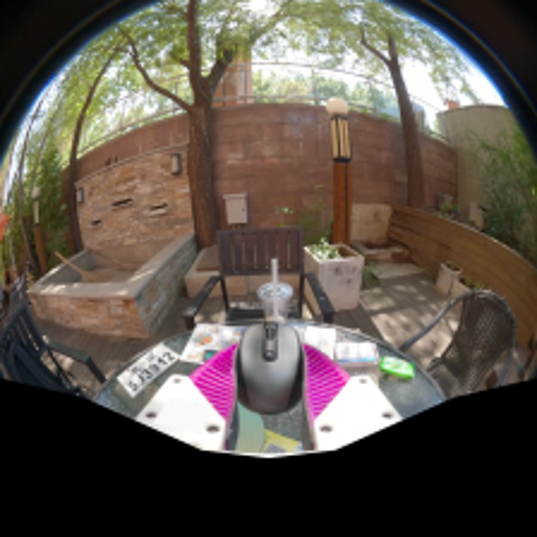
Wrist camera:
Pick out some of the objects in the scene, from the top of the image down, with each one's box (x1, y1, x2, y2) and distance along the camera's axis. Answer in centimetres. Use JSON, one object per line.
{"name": "lamp post", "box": [326, 98, 352, 245], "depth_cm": 161.8}
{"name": "gray electrical box", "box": [223, 194, 247, 225], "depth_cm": 300.4}
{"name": "dark wooden armchair", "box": [182, 228, 333, 328], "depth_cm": 117.8}
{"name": "white square planter", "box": [304, 245, 364, 314], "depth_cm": 170.8}
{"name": "clear plastic cup", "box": [257, 283, 292, 324], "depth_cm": 52.7}
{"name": "white license plate", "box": [117, 343, 180, 398], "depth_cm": 44.5}
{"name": "green plastic packet", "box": [379, 357, 415, 379], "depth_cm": 35.8}

